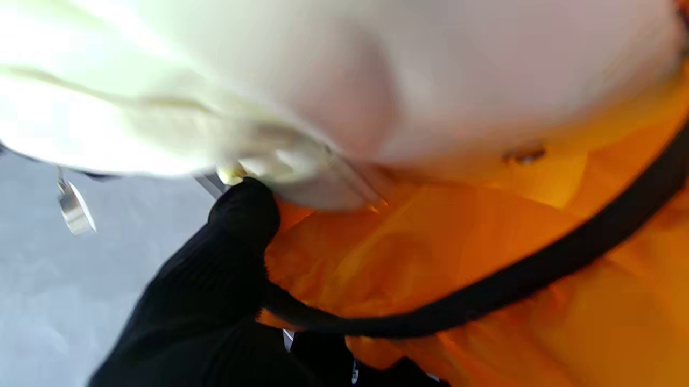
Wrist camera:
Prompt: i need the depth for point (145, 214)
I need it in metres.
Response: 0.703 metres

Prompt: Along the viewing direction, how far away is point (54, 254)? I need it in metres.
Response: 0.678 metres

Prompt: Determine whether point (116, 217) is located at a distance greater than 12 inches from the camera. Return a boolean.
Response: True

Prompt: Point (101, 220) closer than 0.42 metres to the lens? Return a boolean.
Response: False

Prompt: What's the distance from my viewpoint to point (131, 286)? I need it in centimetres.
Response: 62.2 centimetres

